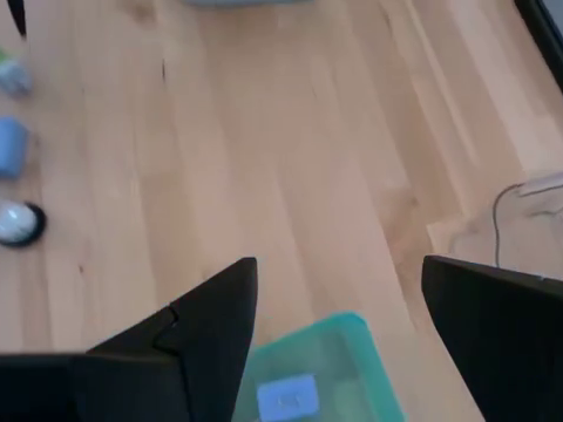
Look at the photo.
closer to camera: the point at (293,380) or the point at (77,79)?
point at (293,380)
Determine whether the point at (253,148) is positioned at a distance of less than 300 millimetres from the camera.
no
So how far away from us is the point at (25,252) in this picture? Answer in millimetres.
383
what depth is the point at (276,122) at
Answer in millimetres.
434
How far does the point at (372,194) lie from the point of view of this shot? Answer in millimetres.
410
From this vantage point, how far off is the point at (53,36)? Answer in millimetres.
461
